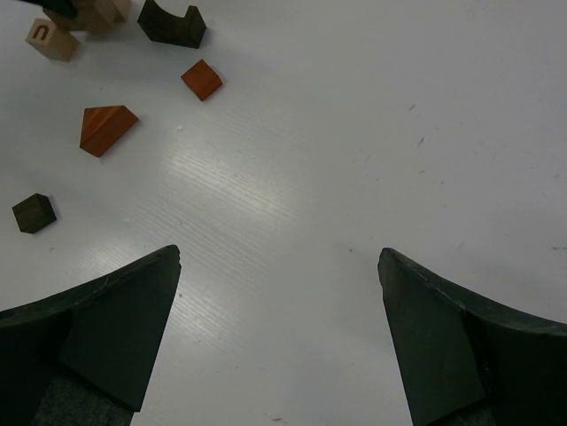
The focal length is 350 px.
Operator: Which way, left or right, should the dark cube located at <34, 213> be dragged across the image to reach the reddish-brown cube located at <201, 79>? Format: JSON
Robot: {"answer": "right"}
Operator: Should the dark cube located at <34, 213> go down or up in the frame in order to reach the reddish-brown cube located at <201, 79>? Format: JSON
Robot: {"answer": "up"}
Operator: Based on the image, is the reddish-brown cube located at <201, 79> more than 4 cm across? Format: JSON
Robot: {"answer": false}
